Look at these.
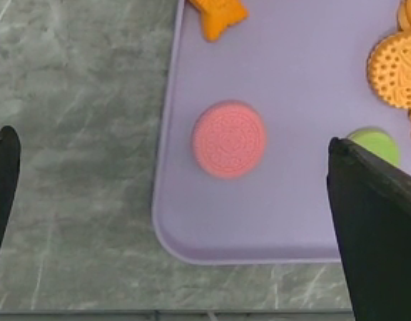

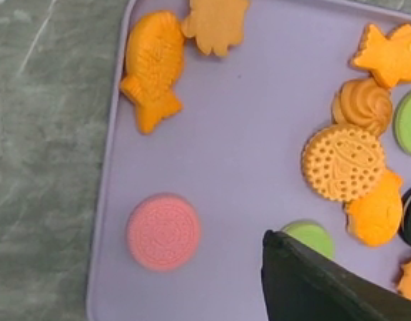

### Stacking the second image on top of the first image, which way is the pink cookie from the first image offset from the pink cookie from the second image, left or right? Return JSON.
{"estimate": "right"}

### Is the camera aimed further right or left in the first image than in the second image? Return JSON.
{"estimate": "left"}

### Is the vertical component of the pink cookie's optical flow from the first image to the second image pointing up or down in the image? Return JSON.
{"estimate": "down"}

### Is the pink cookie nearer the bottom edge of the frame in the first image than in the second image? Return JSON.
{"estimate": "no"}

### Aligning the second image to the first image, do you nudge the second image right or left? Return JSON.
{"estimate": "right"}

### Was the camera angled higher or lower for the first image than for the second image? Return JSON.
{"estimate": "lower"}

